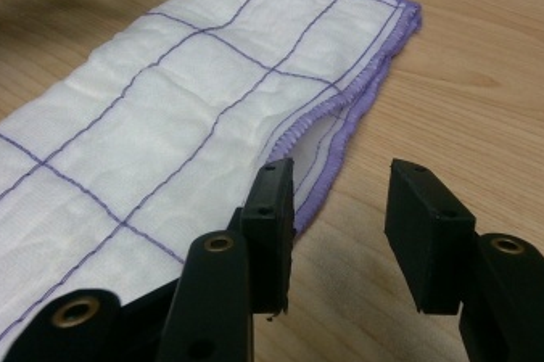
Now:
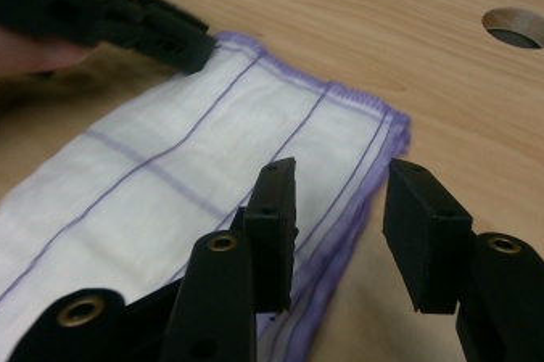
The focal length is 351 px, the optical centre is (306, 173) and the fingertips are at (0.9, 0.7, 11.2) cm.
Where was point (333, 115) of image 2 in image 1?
[355, 1]
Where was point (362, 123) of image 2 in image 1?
[380, 7]
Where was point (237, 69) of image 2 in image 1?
out of view
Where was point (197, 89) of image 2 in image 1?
out of view
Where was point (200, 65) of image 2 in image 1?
out of view
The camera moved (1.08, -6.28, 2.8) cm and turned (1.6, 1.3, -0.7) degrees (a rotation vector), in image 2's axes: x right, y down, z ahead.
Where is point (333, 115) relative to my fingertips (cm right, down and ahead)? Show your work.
Match in image 1: (355, 1)
Lens distortion: small
Without the rotation = (355, 1) rotated by (-1.6, -1.3, 0.7) degrees = (348, 14)
Parallax in y = 14 - 115 = -101 px
Pixels from centre = 14 - 173 = -159 px
Depth = (focal length * move down - pixels from centre * move ahead) / parallax = (351 * (-6.28) - (-159) * 2.8) / (-101) = (-2204.28 - (-445.2)) / (-101) = -1759.08 / (-101) = 17.4 cm
Right of the camera = (x - centre x) * depth / focal length = (333 - 306) * 17.4 / 351 = 1.3 cm
Down from the camera = (y - centre y) * depth / focal length = (115 - 173) * 17.4 / 351 = -2.9 cm
Offset = (right, down, depth) - fingertips = (1.3, -2.9, 17.4) - (0.9, 0.7, 11.2) = (0.4, -3.6, 6.2) cm
Between the fingers? no
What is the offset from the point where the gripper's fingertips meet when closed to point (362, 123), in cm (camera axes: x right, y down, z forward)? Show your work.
Match in image 1: (380, 7)
Lens distortion: small
Without the rotation = (380, 7) rotated by (-1.6, -1.3, 0.7) degrees = (373, 20)
Parallax in y = 20 - 123 = -103 px
Pixels from centre = 20 - 173 = -153 px
Depth = (focal length * move down - pixels from centre * move ahead) / parallax = (351 * (-6.28) - (-153) * 2.8) / (-103) = (-2204.28 - (-428.4)) / (-103) = -1775.88 / (-103) = 17.2 cm
Right of the camera = (x - centre x) * depth / focal length = (362 - 306) * 17.2 / 351 = 2.7 cm
Down from the camera = (y - centre y) * depth / focal length = (123 - 173) * 17.2 / 351 = -2.5 cm
Offset = (right, down, depth) - fingertips = (2.7, -2.5, 17.2) - (0.9, 0.7, 11.2) = (1.8, -3.2, 6.0) cm
Between the fingers? no
